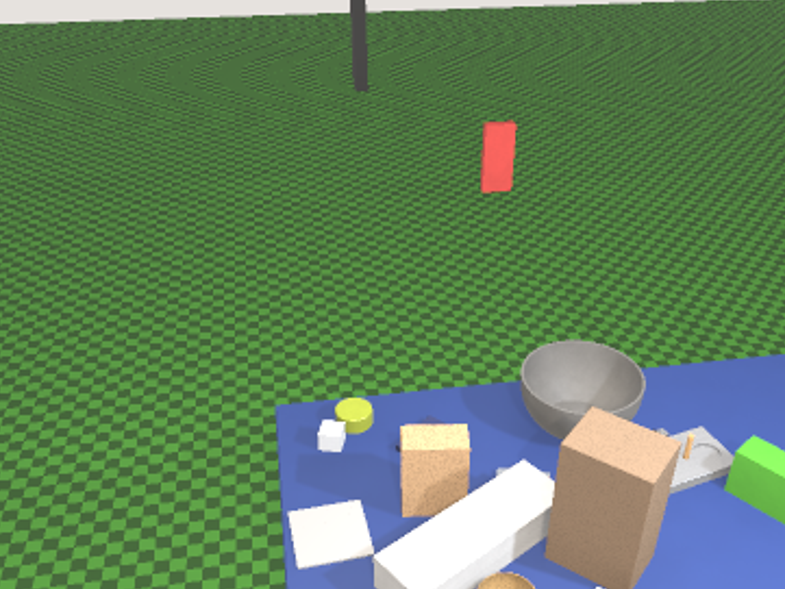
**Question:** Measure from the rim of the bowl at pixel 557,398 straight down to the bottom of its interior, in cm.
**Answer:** 7 cm.

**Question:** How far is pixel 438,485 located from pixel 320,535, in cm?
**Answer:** 13 cm.

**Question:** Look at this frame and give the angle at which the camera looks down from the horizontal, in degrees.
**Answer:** 32°.

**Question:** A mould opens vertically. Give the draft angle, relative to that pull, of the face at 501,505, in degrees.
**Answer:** 90°.

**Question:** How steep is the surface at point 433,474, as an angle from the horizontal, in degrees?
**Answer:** 90°.

